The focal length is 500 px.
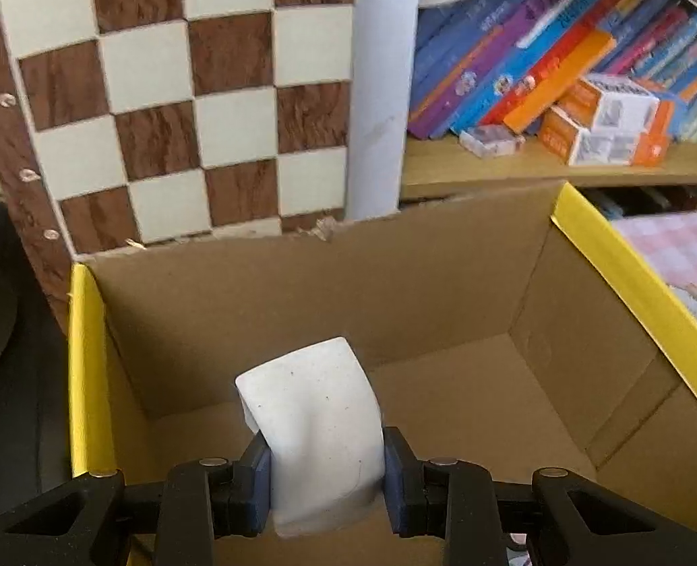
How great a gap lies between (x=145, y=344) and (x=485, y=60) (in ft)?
1.158

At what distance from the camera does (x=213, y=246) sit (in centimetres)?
19.4

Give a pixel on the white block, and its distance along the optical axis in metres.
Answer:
[315, 426], 0.134 metres

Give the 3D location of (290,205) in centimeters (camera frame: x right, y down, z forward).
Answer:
(-2.5, -3.4, 21.7)

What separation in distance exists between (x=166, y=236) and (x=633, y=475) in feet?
0.836

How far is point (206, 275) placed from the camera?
0.660ft

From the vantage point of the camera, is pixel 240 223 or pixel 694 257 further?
pixel 694 257

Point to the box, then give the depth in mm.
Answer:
(689,338), 176 mm

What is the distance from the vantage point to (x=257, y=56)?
16.7 cm

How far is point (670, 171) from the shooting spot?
18.16 inches

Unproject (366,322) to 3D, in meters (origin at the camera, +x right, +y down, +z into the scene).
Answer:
(0.009, 0.020, 0.258)

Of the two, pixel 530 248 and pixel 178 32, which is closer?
pixel 178 32

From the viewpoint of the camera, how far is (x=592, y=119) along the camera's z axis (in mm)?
395

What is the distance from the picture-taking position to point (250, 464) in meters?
0.106

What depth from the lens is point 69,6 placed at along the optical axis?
12.9cm

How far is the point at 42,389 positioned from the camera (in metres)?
0.219

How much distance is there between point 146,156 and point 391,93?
17.1cm

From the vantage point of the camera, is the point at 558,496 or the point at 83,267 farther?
the point at 83,267

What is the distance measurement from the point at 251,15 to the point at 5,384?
212mm
